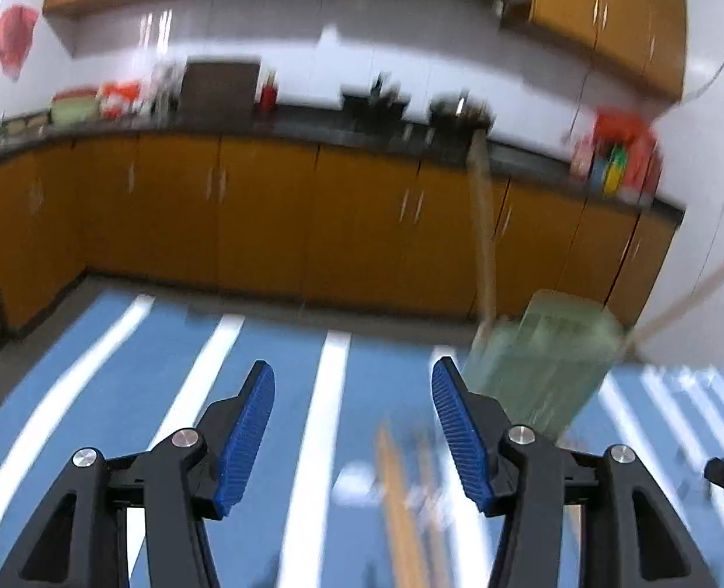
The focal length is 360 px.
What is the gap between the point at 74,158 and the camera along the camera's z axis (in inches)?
45.46

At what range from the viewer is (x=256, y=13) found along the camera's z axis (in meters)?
1.379

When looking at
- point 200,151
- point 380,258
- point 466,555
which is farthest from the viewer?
point 380,258

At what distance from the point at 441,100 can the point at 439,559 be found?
64.05 inches

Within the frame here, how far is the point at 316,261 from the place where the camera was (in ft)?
4.858

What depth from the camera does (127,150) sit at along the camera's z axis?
1.172 metres

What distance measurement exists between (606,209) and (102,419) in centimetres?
185.8

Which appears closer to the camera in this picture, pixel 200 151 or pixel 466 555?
pixel 466 555

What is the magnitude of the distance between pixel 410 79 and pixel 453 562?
1.904 meters

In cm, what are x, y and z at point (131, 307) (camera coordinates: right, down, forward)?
(-31.0, 2.2, 41.4)

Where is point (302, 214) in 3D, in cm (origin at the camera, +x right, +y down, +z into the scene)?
(-23.1, -30.8, 137.1)

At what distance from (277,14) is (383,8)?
1.782ft

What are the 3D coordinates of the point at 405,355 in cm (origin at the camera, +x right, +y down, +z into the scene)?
(5.4, 7.6, 44.1)

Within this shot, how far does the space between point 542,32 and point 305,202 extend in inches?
57.25

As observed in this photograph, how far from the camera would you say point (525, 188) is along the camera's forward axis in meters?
1.335

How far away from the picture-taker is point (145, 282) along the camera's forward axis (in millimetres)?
1537

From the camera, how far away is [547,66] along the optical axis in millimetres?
1533

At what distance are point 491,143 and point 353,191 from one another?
969 mm

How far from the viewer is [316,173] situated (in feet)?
4.223

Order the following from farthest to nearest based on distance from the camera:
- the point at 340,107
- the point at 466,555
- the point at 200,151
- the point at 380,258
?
the point at 340,107, the point at 380,258, the point at 200,151, the point at 466,555

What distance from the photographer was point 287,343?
423 mm

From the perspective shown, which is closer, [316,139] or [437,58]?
[316,139]

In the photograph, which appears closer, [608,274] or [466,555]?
[466,555]
